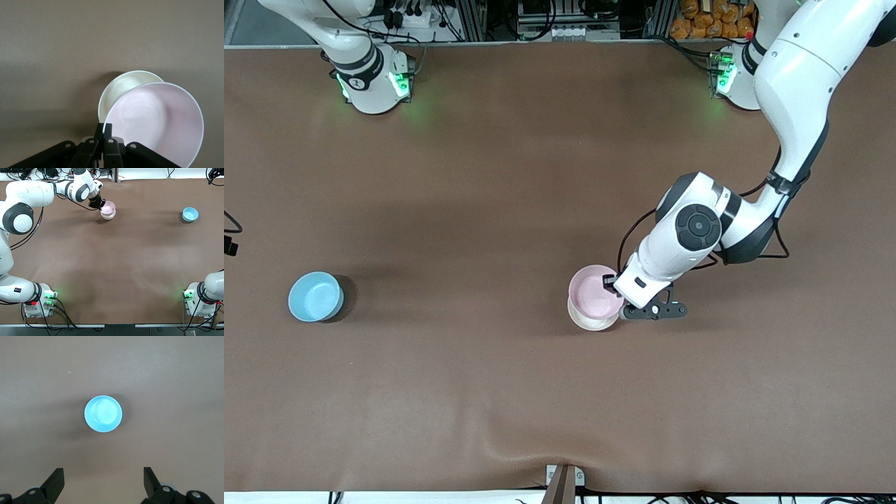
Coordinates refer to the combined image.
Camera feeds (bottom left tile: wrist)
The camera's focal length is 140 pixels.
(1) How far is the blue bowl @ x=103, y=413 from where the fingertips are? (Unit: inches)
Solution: 12.8 inches
